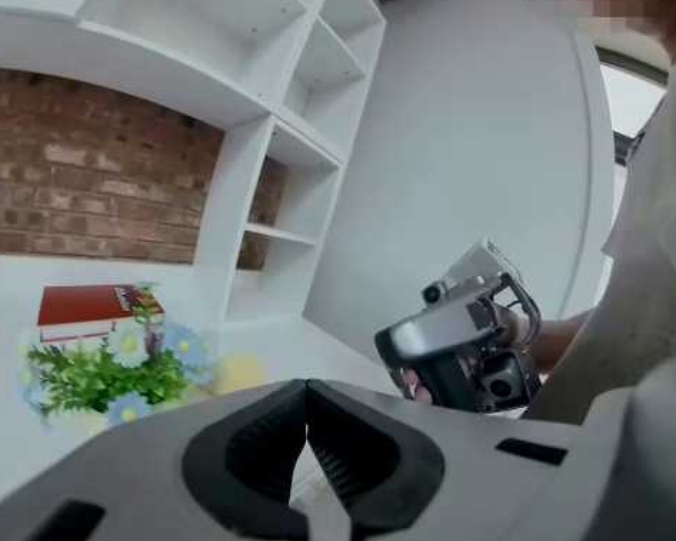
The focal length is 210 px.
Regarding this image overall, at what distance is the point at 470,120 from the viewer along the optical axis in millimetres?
707

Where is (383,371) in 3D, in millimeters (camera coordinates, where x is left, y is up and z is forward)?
(-126, -265, 543)

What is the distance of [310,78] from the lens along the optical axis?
63.4 cm

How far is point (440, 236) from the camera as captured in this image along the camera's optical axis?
0.778 meters

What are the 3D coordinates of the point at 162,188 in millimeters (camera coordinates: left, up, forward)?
(504, 248, 483)

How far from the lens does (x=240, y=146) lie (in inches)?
17.89

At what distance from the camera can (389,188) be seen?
88.5 centimetres

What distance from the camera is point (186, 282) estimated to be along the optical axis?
56.0cm

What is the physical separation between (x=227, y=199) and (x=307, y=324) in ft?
1.435

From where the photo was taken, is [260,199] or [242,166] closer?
[242,166]

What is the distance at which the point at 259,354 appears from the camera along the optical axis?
42.9 centimetres

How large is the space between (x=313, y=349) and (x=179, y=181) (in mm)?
633

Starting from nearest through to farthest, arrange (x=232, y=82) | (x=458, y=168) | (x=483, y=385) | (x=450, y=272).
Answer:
(x=483, y=385), (x=450, y=272), (x=232, y=82), (x=458, y=168)

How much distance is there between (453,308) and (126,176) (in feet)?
2.435

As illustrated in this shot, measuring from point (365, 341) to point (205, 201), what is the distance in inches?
32.52

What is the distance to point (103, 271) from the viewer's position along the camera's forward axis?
35.3 cm

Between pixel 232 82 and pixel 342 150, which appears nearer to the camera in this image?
pixel 232 82

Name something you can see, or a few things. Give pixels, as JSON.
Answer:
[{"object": "brick wall", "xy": [76, 183]}]
